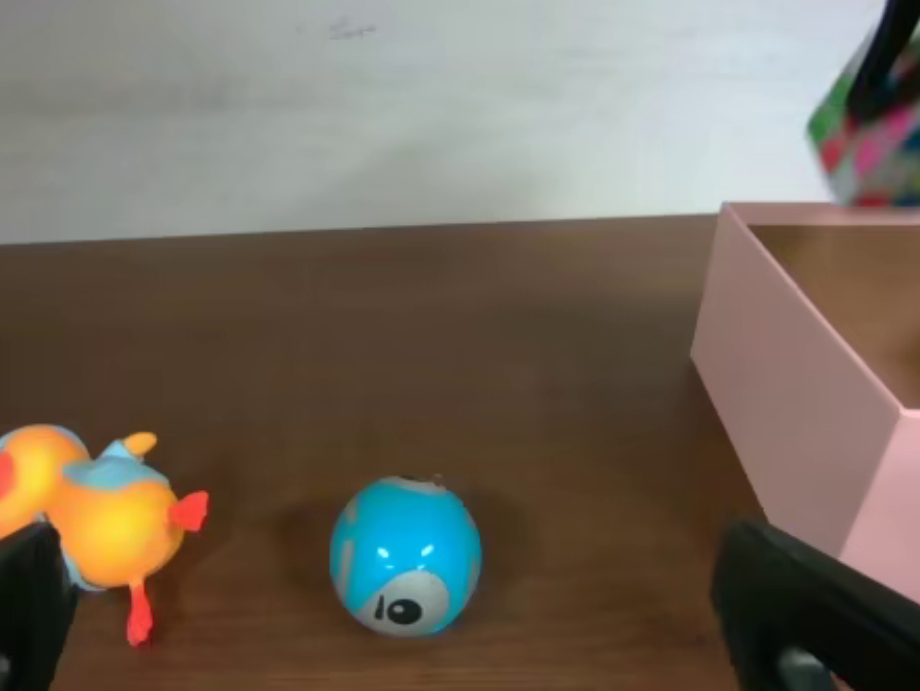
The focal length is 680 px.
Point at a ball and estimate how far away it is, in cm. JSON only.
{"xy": [403, 535], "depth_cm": 24.4}
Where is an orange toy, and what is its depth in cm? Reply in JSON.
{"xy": [107, 502], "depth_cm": 27.3}
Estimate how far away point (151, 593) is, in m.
0.291
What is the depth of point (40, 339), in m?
0.479
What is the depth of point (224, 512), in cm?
33.1
